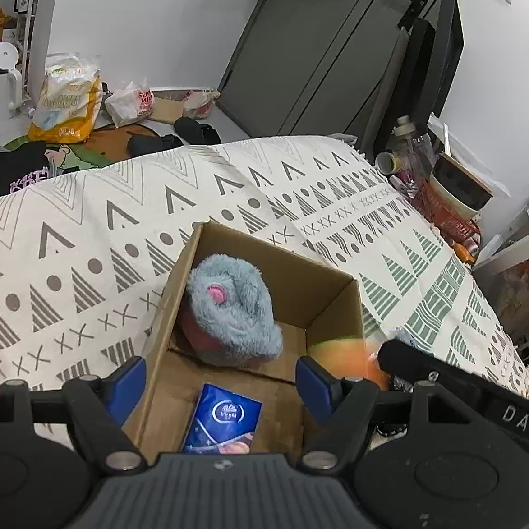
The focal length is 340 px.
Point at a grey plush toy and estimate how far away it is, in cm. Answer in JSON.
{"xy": [229, 326], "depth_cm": 25.1}
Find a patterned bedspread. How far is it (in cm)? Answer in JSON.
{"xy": [51, 275], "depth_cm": 29.6}
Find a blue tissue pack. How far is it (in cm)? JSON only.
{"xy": [224, 422], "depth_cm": 22.6}
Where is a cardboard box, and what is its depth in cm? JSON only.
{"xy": [316, 301], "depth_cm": 32.1}
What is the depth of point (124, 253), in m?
0.338
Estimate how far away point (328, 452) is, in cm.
6.2
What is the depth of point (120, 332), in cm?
29.3
